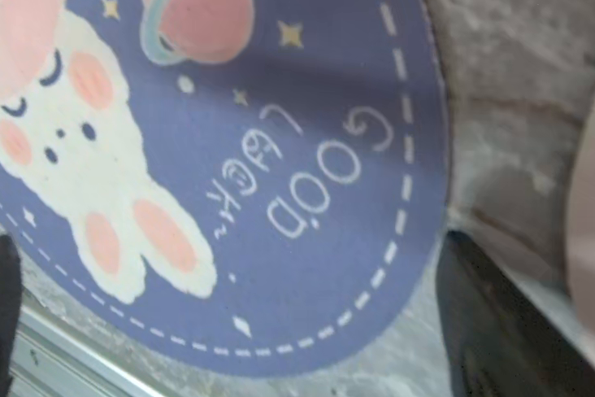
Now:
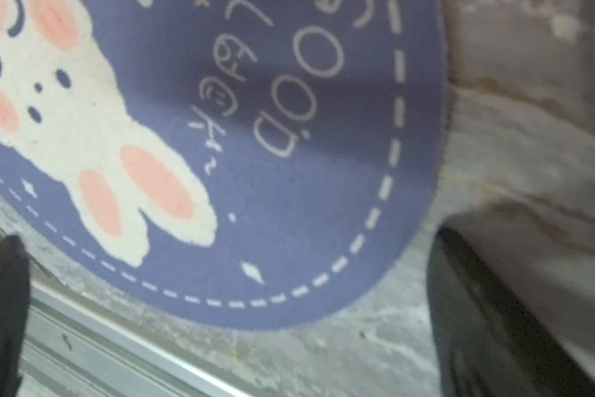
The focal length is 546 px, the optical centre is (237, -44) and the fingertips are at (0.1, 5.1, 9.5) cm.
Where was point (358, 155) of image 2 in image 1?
[358, 248]
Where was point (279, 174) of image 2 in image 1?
[284, 250]
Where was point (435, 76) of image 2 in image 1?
[435, 200]
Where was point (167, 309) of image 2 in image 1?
[150, 345]
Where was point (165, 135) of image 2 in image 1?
[181, 198]
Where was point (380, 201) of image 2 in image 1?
[371, 288]
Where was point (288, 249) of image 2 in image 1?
[281, 312]
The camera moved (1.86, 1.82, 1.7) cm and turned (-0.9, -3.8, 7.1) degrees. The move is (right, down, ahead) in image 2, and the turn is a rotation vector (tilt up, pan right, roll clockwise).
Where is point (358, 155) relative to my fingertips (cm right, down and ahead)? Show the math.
Same point in image 1: (358, 248)
Lens distortion: small
With the camera's turn undone = (358, 248) rotated by (0.9, 3.8, -7.1) degrees = (431, 223)
Disparity in x = 431 - 358 = 73 px
Pixels from centre = 431 - 237 = 194 px
Depth = (focal length · move right - pixels from centre · move ahead) / disparity = (546 · 1.86 - 194 · 1.7) / 73 = (1015.56 - 329.8) / 73 = 685.76 / 73 = 9.4 cm
Right of the camera ≈ 2.1 cm
Down from the camera ≈ 3.2 cm
Offset = (right, down, depth) - fingertips = (2.1, 3.2, 9.4) - (0.1, 5.1, 9.5) = (2.0, -1.9, -0.1) cm
Is that point where the fingertips would close? maybe
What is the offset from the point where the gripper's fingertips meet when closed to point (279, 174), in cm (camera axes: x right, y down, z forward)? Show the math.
Same point in image 1: (284, 250)
Lens distortion: small
With the camera's turn undone = (284, 250) rotated by (0.9, 3.8, -7.1) degrees = (356, 232)
Disparity in x = 356 - 279 = 77 px
Pixels from centre = 356 - 237 = 119 px
Depth = (focal length · move right - pixels from centre · move ahead) / disparity = (546 · 1.86 - 119 · 1.7) / 77 = (1015.56 - 202.3) / 77 = 813.26 / 77 = 10.6 cm
Right of the camera ≈ 0.8 cm
Down from the camera ≈ 4.0 cm
Offset = (right, down, depth) - fingertips = (0.8, 4.0, 10.6) - (0.1, 5.1, 9.5) = (0.7, -1.1, 1.1) cm
Is that point where the fingertips would close? maybe
